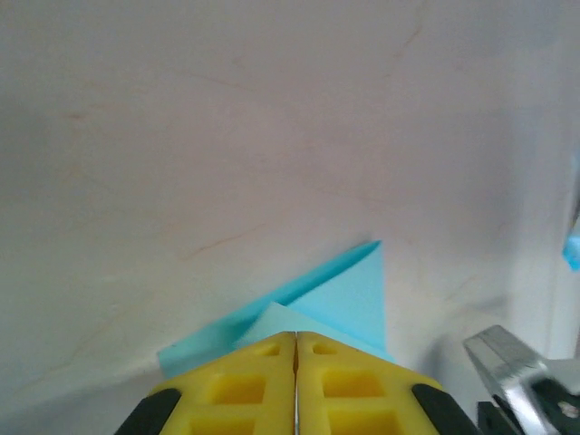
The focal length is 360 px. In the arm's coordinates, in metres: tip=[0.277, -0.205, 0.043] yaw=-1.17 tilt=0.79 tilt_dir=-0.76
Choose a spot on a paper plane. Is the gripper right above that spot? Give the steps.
Paper plane: at (349, 294)
Where the gripper would land: (234, 315)
Offset right in the picture ≈ 0.056 m
Offset up in the picture ≈ -0.008 m, after correcting for the viewing angle (in raw pixels, the point is above the landing spot)
Picture right, in the arm's axes = (cos(yaw), sin(yaw)) = (cos(-1.17), sin(-1.17)) = (0.390, -0.921)
Picture up, in the arm's axes = (-sin(yaw), cos(yaw)) = (0.921, 0.390)
Move = offset right × picture right + offset up × picture up = 0.056 × (0.390, -0.921) + (-0.008) × (0.921, 0.390) = (0.014, -0.055) m
Goal = tip + move = (0.277, -0.205) + (0.014, -0.055) = (0.291, -0.260) m
Length of the move = √(0.014² + (-0.055)²) = 0.057 m
Lined up (within 0.02 m)? 0.057 ≥ 0.02, so no
